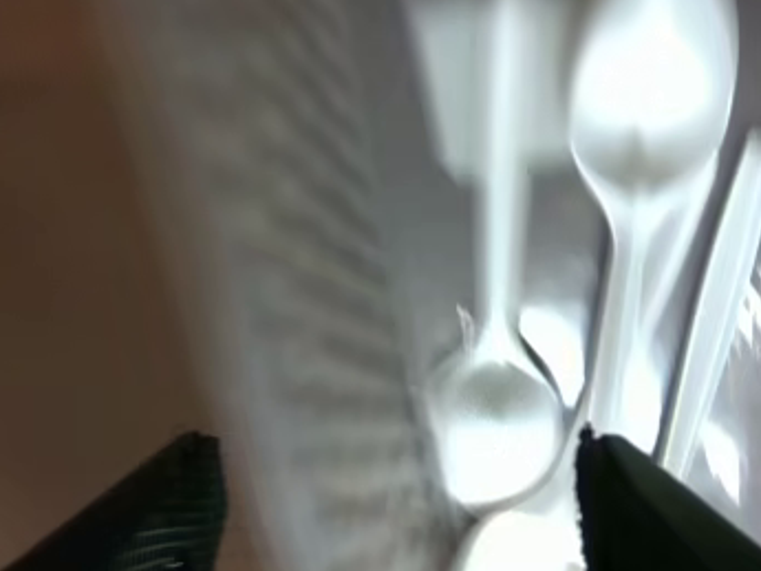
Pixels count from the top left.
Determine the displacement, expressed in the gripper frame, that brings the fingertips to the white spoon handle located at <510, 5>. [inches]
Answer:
right 1.2, then up 1.6, then forward 4.7
